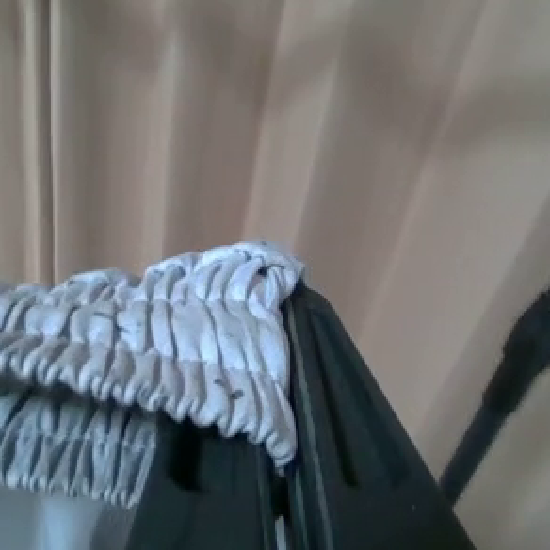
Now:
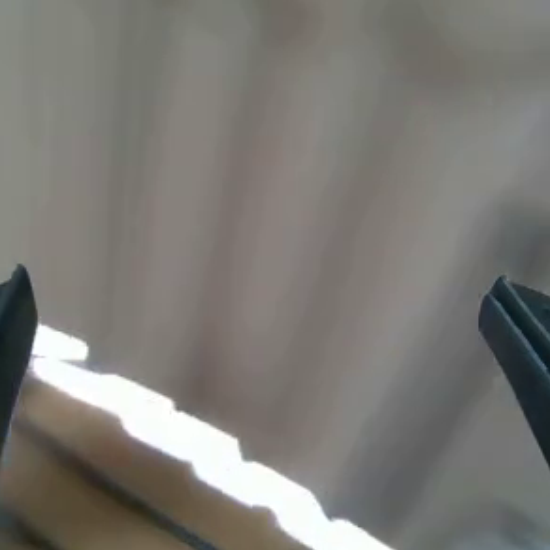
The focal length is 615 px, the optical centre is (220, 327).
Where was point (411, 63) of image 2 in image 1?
[363, 99]
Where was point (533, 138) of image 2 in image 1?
[503, 173]
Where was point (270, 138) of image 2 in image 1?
[217, 187]
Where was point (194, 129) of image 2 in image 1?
[135, 180]
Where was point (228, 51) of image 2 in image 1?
[163, 97]
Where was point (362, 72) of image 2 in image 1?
[310, 112]
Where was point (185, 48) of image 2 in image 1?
[115, 96]
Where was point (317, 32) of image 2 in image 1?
[257, 73]
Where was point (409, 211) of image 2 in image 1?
[375, 256]
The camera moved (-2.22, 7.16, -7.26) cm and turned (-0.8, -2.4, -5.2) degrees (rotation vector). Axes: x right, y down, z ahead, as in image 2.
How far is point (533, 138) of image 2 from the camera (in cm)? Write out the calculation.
Match in image 1: (503, 173)
Lens distortion: small
Corrected for the turn = (503, 173) rotated by (0.8, 2.4, 5.2) degrees = (549, 189)
Disparity in y = 189 - 138 = 51 px
Pixels from centre = 189 - 327 = -138 px
Depth = (focal length * move down - pixels from centre * move ahead) / disparity = (615 * 7.16 - (-138) * (-7.26)) / 51 = (4403.4 - 1001.88) / 51 = 3401.52 / 51 = 66.7 cm
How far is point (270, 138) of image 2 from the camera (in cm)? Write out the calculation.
Match in image 1: (217, 187)
Lens distortion: small
Corrected for the turn = (217, 187) rotated by (0.8, 2.4, 5.2) degrees = (256, 179)
Disparity in y = 179 - 138 = 41 px
Pixels from centre = 179 - 327 = -148 px
Depth = (focal length * move down - pixels from centre * move ahead) / disparity = (615 * 7.16 - (-148) * (-7.26)) / 41 = (4403.4 - 1074.48) / 41 = 3328.92 / 41 = 81.2 cm
